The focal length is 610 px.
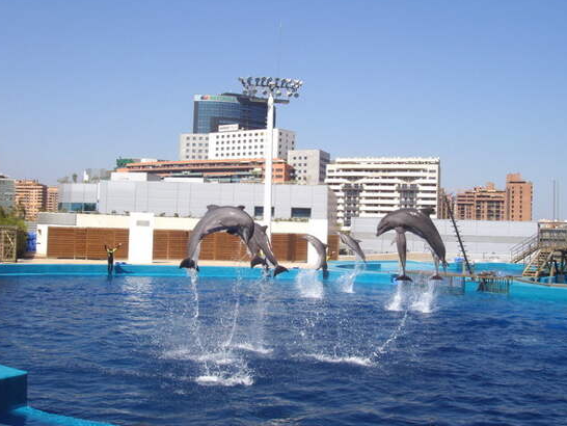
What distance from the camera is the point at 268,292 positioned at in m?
27.4

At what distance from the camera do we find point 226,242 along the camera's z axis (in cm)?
3928

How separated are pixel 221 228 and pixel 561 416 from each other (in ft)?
23.7

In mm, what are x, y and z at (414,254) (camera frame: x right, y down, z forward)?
(11923, 3724, 55311)

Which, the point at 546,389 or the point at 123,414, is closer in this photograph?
the point at 123,414

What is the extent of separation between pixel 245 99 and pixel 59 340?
95.3 ft

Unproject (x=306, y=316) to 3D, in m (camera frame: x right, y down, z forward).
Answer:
(0.77, 3.39, 20.08)

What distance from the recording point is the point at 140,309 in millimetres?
20521

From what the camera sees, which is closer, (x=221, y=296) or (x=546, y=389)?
(x=546, y=389)

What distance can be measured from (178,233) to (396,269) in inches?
551

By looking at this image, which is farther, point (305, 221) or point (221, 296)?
point (305, 221)

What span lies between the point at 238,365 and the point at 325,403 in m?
2.99

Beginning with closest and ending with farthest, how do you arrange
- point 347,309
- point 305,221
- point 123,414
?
point 123,414 < point 347,309 < point 305,221

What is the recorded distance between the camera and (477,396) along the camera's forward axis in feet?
38.0

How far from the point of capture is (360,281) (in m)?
32.6

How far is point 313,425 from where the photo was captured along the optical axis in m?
9.60

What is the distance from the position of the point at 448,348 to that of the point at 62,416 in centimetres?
1016

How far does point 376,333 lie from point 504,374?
4556mm

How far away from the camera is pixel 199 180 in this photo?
198 feet

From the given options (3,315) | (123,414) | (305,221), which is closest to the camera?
(123,414)

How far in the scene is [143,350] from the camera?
1426 cm

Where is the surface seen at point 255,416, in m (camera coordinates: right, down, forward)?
(-0.44, 3.24, 9.83)

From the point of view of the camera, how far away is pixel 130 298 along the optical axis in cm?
2296
